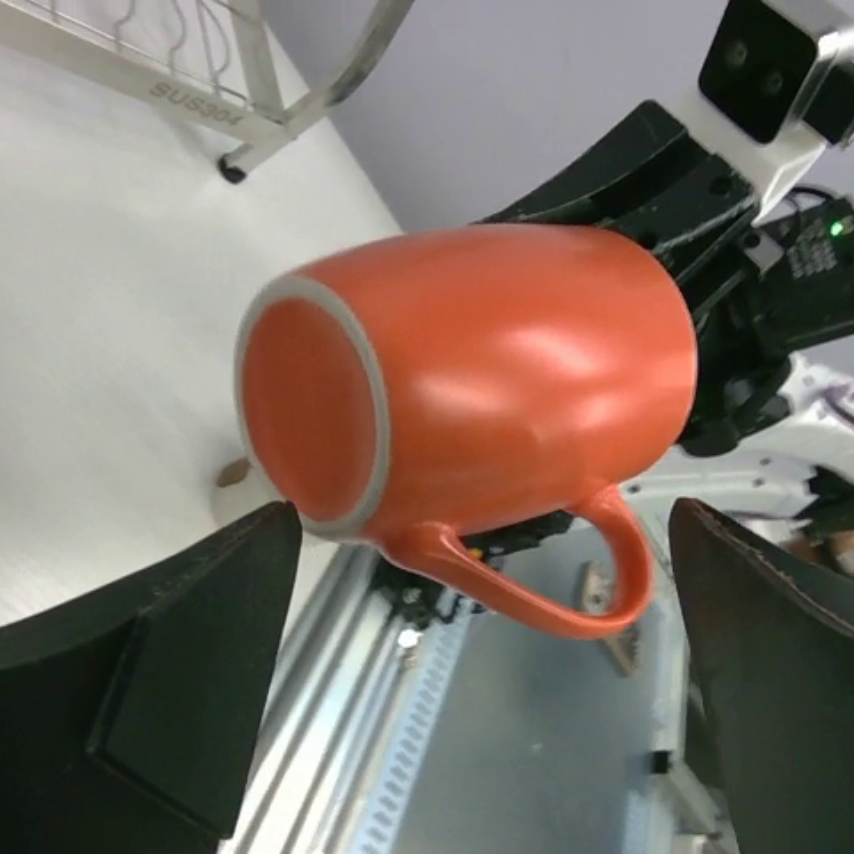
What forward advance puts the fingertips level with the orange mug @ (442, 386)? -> 0.013 metres
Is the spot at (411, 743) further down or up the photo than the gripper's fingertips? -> Down
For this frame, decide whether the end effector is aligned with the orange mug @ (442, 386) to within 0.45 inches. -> No
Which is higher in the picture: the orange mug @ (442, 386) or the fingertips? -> The orange mug @ (442, 386)
